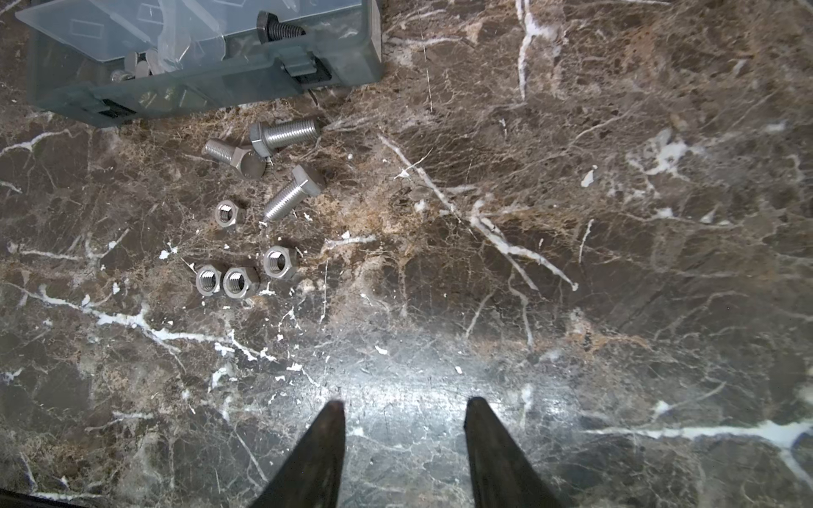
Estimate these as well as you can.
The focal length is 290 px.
The sideways and vertical offset from the gripper's axis to the silver screw @ [306, 186] is 0.074 meters to the left and 0.035 meters up.
In the camera picture, the vertical way to aim at the black screw @ [272, 30] is up.
Measured at the fingertips, my distance to the silver hex nut @ [280, 265] is 0.177 meters.
The TCP must translate sideways to align with the black screw @ [272, 30], by 0.106 meters to the left.
